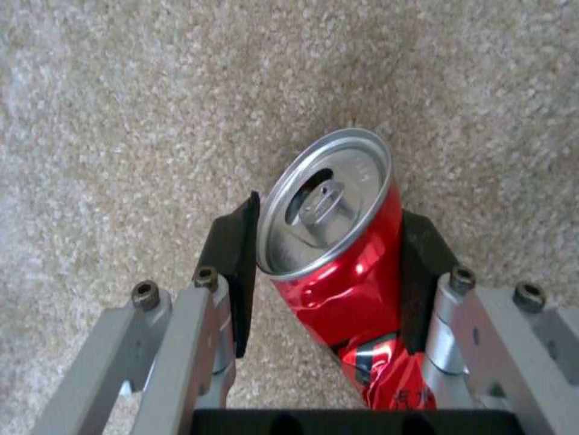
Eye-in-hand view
What distance separates the point at column 377, row 235 from the camera? Tell me briefly.
Answer:
About 100 millimetres.
Need depth of the point at column 183, row 109 from the camera. Tell me briefly.
Answer:
I'd estimate 137 millimetres.
From the point at column 46, row 128, how far is the point at column 377, row 235? Tell me briefly.
Answer:
Roughly 168 millimetres in a straight line.
Do you think the point at column 442, row 113 or the point at column 46, row 128 is closer to the camera? Tell me briefly.
Answer:
The point at column 442, row 113, by the look of it.
The point at column 348, row 100 from the point at column 442, row 113, distance? Tell me briefly.
Answer:
roughly 38 millimetres
Quick one: depth of the point at column 149, row 95? Tell me briefly.
Answer:
Somewhere near 138 millimetres.
